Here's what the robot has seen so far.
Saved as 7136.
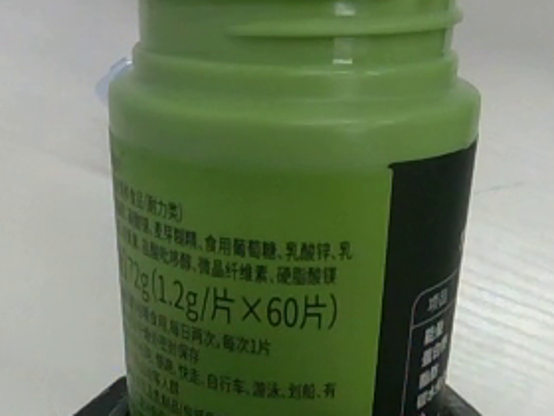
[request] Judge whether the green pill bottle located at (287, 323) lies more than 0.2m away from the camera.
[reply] no
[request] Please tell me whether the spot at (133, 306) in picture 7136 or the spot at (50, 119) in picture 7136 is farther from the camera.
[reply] the spot at (50, 119) in picture 7136
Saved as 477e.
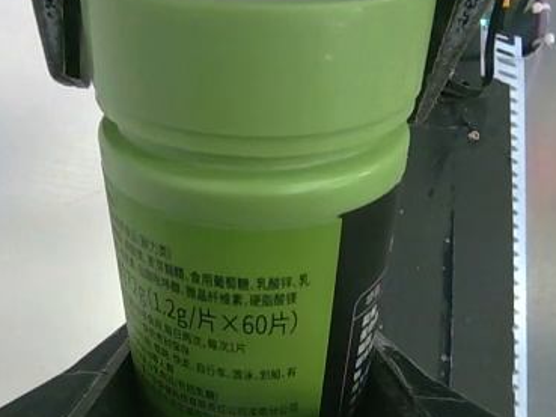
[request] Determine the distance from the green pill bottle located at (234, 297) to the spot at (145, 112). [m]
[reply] 0.029m
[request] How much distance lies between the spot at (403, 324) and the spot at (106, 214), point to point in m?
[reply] 0.206m
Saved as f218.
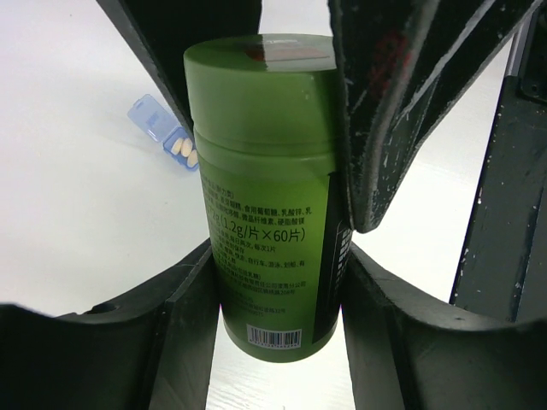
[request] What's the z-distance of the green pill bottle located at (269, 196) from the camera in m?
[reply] 0.080m
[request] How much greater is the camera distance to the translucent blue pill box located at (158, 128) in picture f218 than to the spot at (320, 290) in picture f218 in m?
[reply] 0.209m
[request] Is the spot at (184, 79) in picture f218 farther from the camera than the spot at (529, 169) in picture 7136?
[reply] no
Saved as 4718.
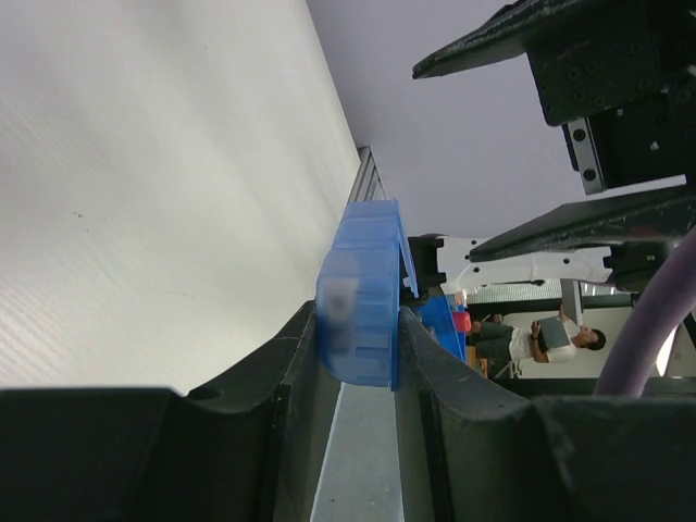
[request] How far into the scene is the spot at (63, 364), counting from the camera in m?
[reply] 0.235m
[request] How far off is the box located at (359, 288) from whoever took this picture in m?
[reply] 0.116m
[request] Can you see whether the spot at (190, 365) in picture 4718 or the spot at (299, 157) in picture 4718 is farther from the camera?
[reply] the spot at (299, 157) in picture 4718
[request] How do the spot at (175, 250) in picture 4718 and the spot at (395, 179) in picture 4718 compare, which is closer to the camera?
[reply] the spot at (175, 250) in picture 4718
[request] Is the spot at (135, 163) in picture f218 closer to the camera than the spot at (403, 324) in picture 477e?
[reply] yes
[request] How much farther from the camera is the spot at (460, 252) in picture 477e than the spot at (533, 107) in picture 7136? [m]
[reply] 0.064m
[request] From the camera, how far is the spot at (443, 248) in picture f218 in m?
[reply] 0.337m
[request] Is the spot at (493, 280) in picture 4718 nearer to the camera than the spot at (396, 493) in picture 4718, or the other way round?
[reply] the spot at (493, 280) in picture 4718
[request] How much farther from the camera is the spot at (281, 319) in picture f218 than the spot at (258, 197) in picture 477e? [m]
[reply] 0.032m
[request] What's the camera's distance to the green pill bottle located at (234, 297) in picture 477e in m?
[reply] 0.084m
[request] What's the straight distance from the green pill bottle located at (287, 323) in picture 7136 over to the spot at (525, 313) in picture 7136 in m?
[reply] 0.258m
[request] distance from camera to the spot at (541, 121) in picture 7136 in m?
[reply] 0.360m
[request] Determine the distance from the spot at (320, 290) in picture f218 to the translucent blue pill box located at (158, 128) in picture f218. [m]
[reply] 0.263m
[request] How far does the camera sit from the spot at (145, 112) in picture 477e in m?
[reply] 0.073m
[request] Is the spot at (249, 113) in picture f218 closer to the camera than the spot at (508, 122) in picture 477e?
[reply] yes
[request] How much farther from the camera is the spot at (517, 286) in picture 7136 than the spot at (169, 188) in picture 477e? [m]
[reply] 0.253m
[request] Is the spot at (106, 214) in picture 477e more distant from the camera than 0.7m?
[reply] no
